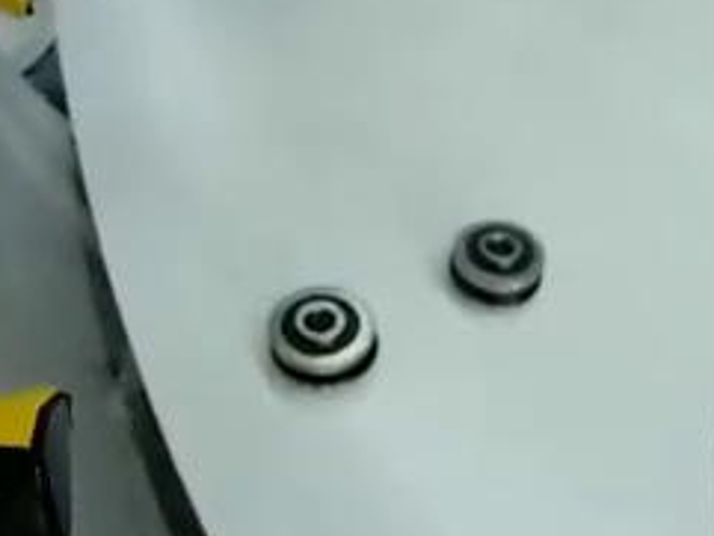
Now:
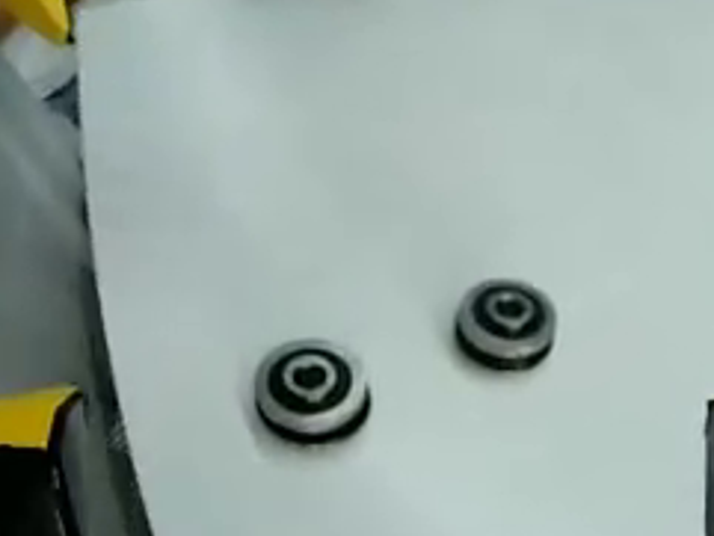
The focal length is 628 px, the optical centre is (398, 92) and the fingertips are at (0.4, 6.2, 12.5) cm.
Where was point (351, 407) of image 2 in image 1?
[360, 348]
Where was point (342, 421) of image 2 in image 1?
[352, 362]
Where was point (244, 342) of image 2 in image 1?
[252, 292]
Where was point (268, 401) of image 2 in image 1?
[281, 345]
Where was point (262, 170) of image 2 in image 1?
[247, 131]
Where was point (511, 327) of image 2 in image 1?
[502, 264]
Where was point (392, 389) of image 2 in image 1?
[396, 328]
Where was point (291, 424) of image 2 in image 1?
[305, 367]
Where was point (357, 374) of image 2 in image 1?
[364, 317]
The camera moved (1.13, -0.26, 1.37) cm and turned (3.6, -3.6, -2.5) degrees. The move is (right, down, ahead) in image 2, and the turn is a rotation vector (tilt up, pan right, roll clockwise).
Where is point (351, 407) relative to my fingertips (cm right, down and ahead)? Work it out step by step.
Same point in image 1: (360, 348)
Lens distortion: large, but it mostly cancels out here
Corrected for the turn = (360, 348) rotated by (-3.6, 3.6, 2.5) degrees = (387, 393)
Disparity in x = 387 − 351 = 36 px
Pixels from centre = 387 − 398 = -11 px
Depth = (focal length × move right − pixels from centre × move ahead) ÷ disparity = (628 × 1.13 − (-11) × 1.37) ÷ 36 = (709.64 − (-15.07)) ÷ 36 = 724.71 ÷ 36 = 20.1 cm
Right of the camera ≈ -1.7 cm
Down from the camera ≈ 11.1 cm
From the fingertips = (right, down, depth) − fingertips = (-1.7, 11.1, 20.1) − (0.4, 6.2, 12.5) = (-2.1, 4.9, 7.6) cm
Would closing now pinch that exact spot? no
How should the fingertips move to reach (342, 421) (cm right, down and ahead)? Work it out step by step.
Same point in image 1: (352, 362)
Lens distortion: large, but it mostly cancels out here
Corrected for the turn = (352, 362) rotated by (-3.6, 3.6, 2.5) degrees = (378, 408)
Disparity in x = 378 − 342 = 36 px
Pixels from centre = 378 − 398 = -20 px
Depth = (focal length × move right − pixels from centre × move ahead) ÷ disparity = (628 × 1.13 − (-20) × 1.37) ÷ 36 = (709.64 − (-27.4)) ÷ 36 = 737.04 ÷ 36 = 20.5 cm
Right of the camera ≈ -2.1 cm
Down from the camera ≈ 11.9 cm
From the fingertips = (right, down, depth) − fingertips = (-2.1, 11.9, 20.5) − (0.4, 6.2, 12.5) = (-2.5, 5.7, 8.0) cm
Would closing now pinch that exact spot? no
